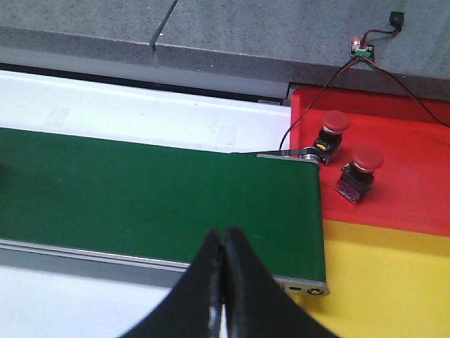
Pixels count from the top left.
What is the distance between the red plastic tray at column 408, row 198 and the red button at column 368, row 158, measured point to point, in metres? Close to 0.110 m.
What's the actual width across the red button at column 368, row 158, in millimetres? My estimate is 35 mm.
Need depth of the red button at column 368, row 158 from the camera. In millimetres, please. Depth: 422 mm.
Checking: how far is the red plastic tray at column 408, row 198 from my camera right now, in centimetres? 47.8 cm.
